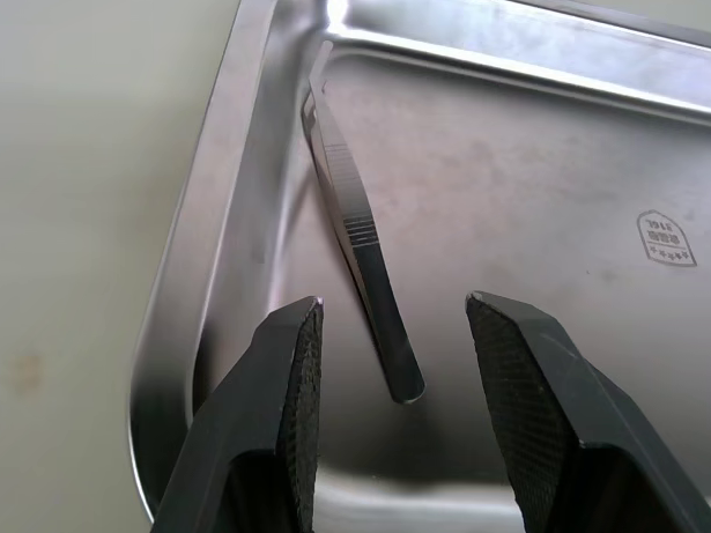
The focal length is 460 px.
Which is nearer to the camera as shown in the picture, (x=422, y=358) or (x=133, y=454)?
(x=133, y=454)

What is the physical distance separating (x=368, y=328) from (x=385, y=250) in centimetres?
2.7

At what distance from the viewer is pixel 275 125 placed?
0.14m

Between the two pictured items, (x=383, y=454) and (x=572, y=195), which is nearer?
(x=383, y=454)

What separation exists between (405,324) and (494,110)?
105mm

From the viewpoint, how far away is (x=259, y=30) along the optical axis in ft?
0.45

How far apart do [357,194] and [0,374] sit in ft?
0.32

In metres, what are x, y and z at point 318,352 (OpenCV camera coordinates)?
(-0.008, 0.018, 0.095)

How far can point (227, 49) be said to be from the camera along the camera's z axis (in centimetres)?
13.2

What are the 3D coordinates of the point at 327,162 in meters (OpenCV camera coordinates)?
(-0.008, -0.031, 0.136)

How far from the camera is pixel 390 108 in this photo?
168 mm

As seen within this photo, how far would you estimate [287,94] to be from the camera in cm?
15.0

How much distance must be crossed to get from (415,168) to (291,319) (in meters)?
0.09

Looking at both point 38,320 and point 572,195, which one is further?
point 572,195

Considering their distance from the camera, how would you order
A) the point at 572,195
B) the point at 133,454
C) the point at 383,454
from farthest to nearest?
the point at 572,195 > the point at 383,454 > the point at 133,454

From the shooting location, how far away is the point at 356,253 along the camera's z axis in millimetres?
123

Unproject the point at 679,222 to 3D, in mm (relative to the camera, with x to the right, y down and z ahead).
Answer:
(121, -16, 167)

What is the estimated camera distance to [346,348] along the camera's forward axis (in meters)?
0.12

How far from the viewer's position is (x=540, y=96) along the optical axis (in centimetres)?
19.1

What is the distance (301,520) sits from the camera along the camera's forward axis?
0.204 feet

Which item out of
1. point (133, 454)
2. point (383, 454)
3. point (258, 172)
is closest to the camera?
point (133, 454)

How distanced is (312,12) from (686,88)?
0.539ft

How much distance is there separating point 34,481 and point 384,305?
3.41 inches
